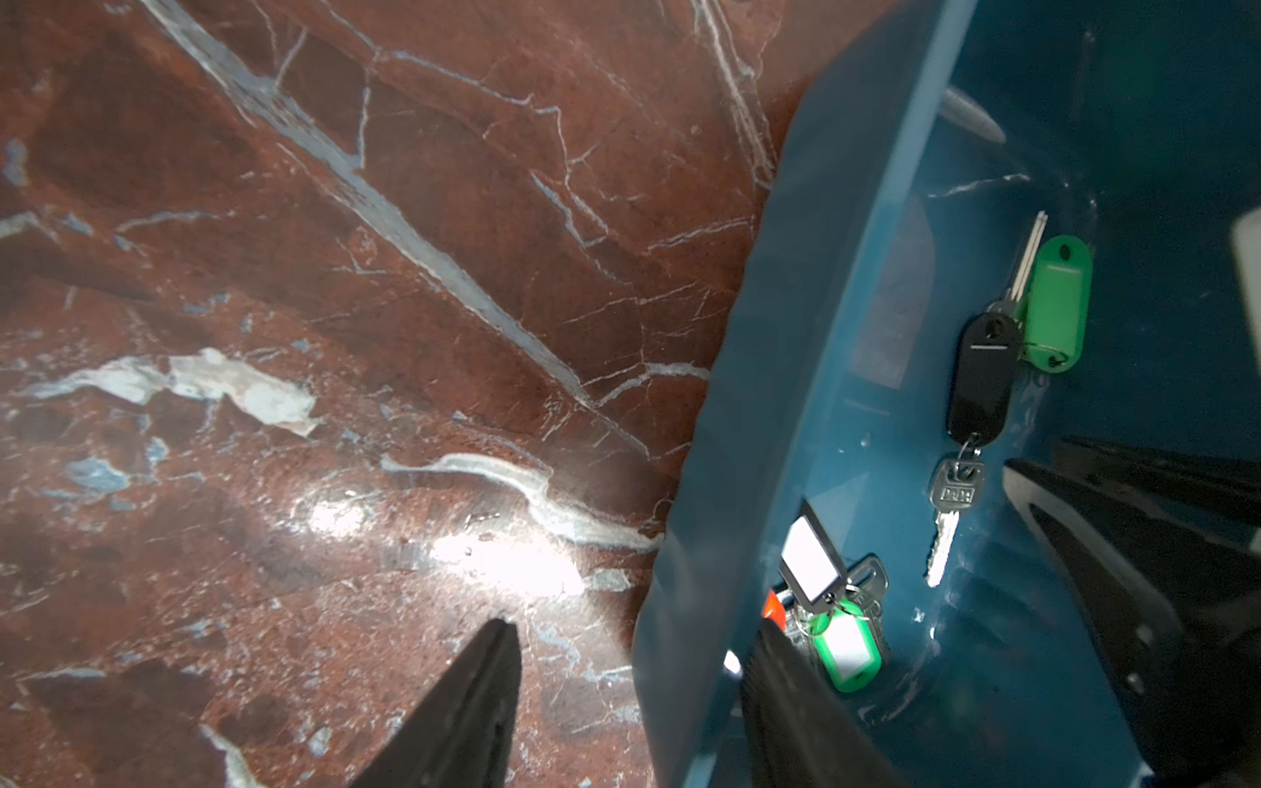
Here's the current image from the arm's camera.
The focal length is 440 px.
To get the green-tagged key seen at (1057,302) out of the picture by the longest sideways route, do I slide it right or left?
left
Which image half, left or right, should the arm drop a lid in so it is on the other side from the green-tagged key seen at (1057,302)?
left
